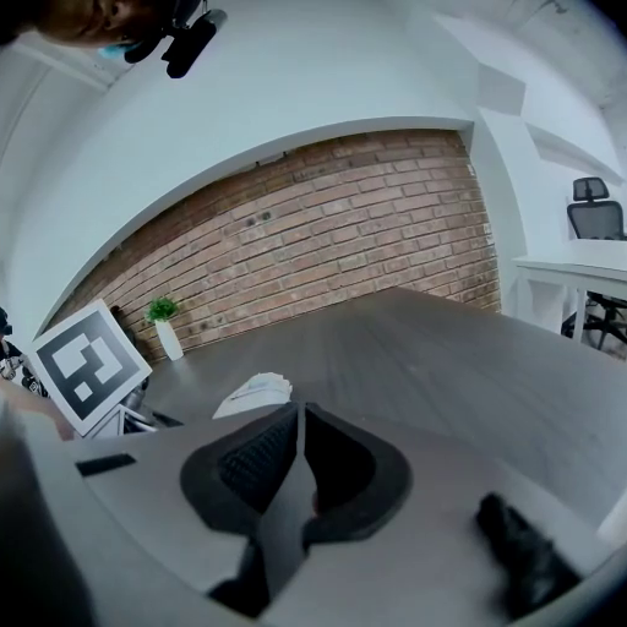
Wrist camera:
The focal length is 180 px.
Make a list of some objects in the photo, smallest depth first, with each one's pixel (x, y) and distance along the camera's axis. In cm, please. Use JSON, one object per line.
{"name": "white cloth", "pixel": [263, 390], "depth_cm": 22.2}
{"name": "green potted plant", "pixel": [161, 310], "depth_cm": 71.4}

